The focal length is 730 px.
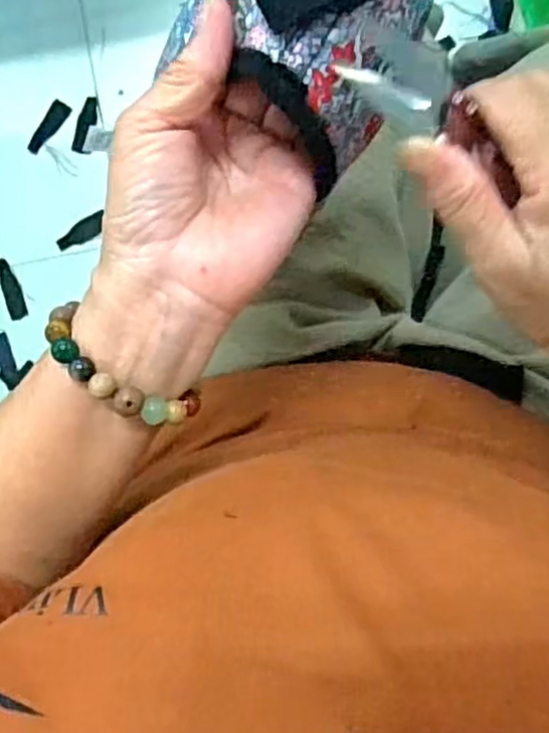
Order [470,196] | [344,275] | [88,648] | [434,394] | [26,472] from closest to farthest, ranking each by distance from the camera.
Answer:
[88,648]
[470,196]
[26,472]
[434,394]
[344,275]

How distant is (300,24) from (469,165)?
7.4cm

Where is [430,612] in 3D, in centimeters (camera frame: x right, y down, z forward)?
(4.6, 7.2, 22.3)

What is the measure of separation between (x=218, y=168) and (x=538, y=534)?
0.570 ft

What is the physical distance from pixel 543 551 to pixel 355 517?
0.202ft

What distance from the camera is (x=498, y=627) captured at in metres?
0.221

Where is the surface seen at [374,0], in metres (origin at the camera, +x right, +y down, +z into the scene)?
(0.034, -0.123, 0.243)

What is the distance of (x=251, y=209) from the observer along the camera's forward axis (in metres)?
0.266

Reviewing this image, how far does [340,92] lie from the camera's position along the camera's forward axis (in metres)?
0.252

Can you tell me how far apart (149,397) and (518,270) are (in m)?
0.139

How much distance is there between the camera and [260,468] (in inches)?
10.40

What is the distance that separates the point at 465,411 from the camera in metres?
0.398

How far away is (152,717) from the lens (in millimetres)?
184

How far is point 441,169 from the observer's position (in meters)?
0.250

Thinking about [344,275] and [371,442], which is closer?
[371,442]

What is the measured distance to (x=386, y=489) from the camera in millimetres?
260

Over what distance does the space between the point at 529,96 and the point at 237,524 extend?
17.2 centimetres

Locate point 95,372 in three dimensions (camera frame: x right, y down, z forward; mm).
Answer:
(-66, 2, 267)

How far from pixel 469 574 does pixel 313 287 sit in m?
0.247

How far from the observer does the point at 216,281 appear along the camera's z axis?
25.5 centimetres

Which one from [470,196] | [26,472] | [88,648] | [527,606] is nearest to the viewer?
[88,648]

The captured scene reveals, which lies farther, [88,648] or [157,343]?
[157,343]
